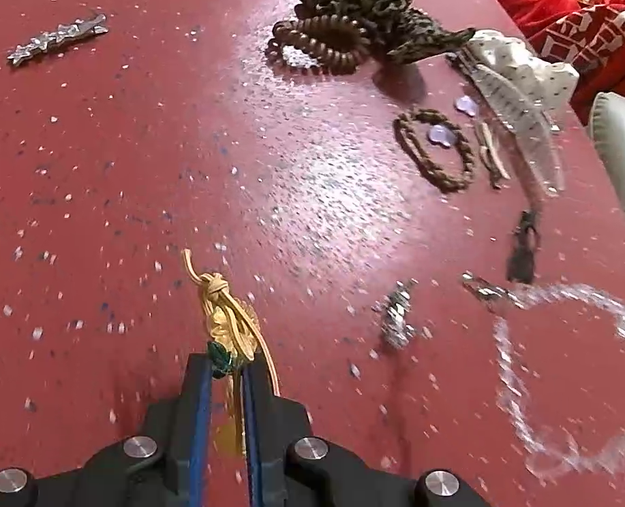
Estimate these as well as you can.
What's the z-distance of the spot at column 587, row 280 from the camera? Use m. 0.262
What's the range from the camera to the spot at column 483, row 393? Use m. 0.200
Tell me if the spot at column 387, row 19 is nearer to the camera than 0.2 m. No
